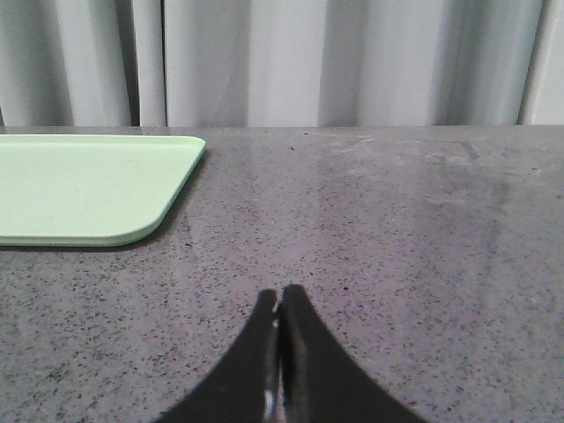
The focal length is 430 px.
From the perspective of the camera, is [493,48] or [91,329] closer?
[91,329]

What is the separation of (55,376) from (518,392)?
0.220 metres

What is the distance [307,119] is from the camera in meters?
0.657

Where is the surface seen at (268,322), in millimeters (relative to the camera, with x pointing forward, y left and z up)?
(92, 2, -26)

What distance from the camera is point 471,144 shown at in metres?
0.562

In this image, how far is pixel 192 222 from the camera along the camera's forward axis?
362 millimetres

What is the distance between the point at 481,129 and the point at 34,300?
0.593 metres

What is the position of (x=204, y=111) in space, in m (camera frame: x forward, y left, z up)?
(0.656, 0.112, 0.136)

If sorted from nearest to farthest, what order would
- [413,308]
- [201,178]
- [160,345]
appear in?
[160,345], [413,308], [201,178]

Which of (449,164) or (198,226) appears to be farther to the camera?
(449,164)

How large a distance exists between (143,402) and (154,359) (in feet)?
0.084

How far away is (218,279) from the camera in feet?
0.940

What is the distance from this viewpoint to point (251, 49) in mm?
618

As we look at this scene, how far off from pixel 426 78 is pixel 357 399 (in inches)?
24.90

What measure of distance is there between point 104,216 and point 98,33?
0.354m

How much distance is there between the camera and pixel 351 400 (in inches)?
2.57

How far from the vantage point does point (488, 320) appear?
0.248 metres

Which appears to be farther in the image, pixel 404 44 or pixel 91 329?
pixel 404 44

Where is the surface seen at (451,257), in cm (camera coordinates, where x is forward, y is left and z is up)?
(31.0, -12.3, -4.0)

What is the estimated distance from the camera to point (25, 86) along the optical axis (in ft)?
2.125

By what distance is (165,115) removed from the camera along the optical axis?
2.168 ft

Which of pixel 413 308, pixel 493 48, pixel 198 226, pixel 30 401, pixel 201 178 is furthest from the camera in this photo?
pixel 493 48

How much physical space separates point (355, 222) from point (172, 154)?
26.2cm
